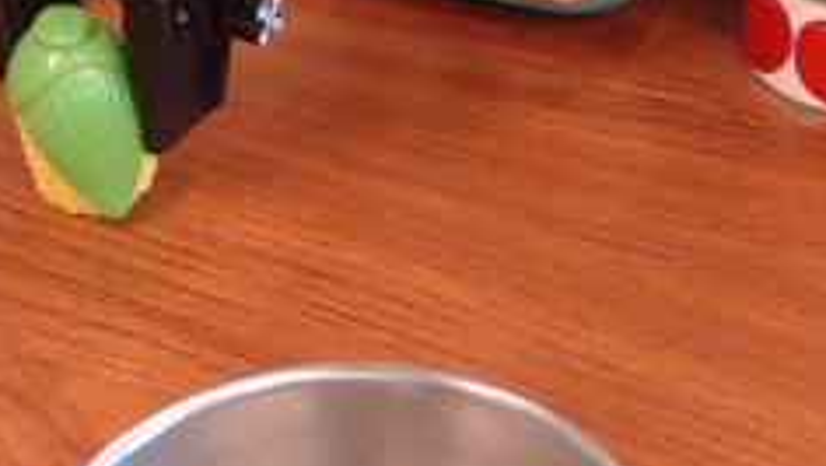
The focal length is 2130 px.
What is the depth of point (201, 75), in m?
0.534
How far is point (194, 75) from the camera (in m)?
0.531
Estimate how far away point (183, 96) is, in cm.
51.8
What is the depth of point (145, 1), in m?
0.499
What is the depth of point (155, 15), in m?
0.500
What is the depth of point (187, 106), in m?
0.522
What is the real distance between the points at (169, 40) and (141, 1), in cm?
1.1
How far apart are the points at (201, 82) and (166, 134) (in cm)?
1.8
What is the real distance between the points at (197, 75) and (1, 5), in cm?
5.1
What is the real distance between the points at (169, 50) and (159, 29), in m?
0.006
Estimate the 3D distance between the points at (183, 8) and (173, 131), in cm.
3.7
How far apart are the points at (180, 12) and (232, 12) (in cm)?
1.2
